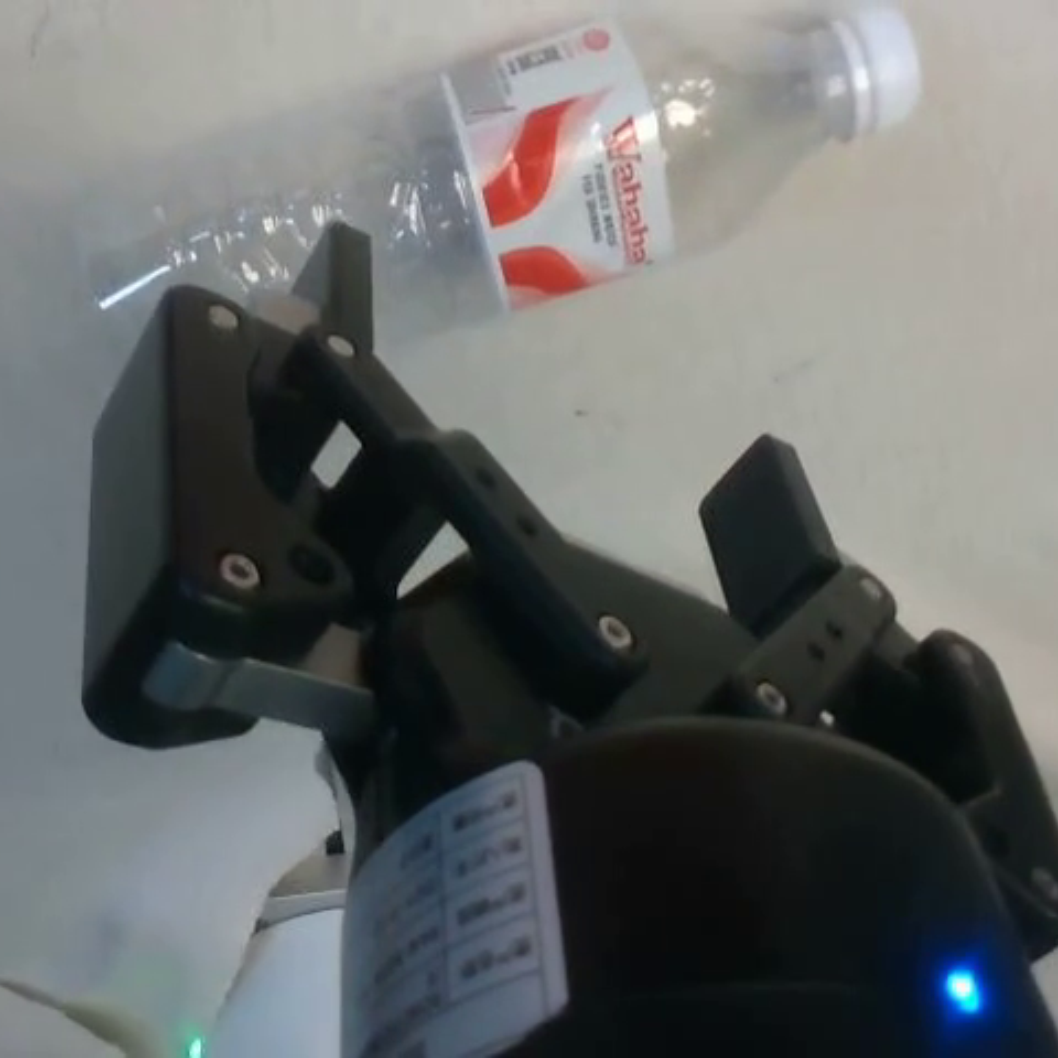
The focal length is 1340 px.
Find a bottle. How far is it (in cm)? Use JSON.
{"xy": [560, 179], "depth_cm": 34.3}
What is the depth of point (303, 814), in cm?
57.9
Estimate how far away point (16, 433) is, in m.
0.449
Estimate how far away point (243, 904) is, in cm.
59.3
